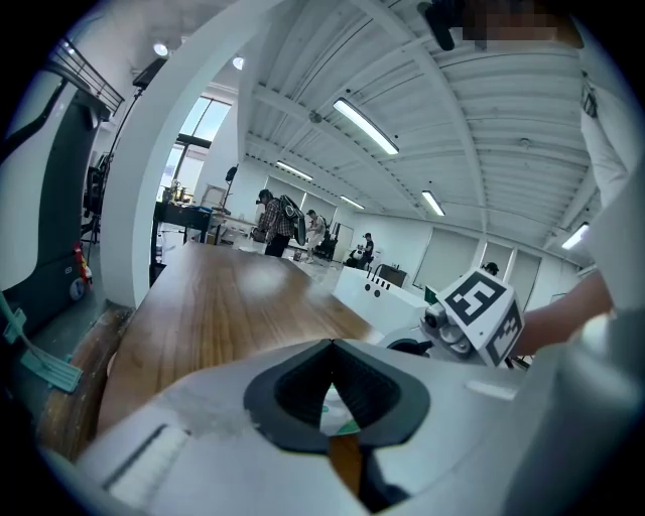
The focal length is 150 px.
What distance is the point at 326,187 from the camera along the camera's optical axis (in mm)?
4572

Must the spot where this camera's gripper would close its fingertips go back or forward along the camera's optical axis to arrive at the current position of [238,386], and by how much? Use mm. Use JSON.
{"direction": "back", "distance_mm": 56}

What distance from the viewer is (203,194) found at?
4062 millimetres

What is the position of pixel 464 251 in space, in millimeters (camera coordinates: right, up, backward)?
(3822, 271, -3400)

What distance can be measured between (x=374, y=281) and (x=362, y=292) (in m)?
0.27

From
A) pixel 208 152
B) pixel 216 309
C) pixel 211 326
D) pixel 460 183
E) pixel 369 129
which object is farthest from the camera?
pixel 208 152

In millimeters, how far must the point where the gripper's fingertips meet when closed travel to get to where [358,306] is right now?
2445

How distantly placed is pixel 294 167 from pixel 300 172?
0.23m

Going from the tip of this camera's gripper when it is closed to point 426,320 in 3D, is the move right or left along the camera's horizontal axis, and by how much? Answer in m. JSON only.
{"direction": "right", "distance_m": 0.113}

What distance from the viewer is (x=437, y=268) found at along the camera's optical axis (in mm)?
3911

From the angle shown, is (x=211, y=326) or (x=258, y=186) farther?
(x=258, y=186)

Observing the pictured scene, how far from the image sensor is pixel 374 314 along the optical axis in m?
2.15

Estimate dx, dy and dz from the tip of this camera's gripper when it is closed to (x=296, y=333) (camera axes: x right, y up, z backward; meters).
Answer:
(-0.076, -0.110, -0.214)

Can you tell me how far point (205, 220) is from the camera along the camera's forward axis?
0.99 meters

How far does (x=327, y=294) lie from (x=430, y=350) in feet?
1.63

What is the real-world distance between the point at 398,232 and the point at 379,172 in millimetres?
2431

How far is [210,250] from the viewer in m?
0.60

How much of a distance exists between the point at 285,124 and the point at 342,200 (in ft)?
9.10

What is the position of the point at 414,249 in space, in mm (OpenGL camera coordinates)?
(2732, 365, -4355)

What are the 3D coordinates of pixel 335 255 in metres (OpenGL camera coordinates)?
(0.272, 0.183, -4.940)

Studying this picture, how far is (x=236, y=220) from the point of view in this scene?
107.67 inches

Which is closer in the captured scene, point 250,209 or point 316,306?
point 316,306

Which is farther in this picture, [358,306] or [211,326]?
[358,306]

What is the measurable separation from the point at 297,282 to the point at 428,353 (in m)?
0.56

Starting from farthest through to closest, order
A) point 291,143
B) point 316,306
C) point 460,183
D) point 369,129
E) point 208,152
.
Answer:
point 208,152
point 291,143
point 460,183
point 369,129
point 316,306

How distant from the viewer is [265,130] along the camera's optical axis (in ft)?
8.84

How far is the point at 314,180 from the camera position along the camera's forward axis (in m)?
4.38
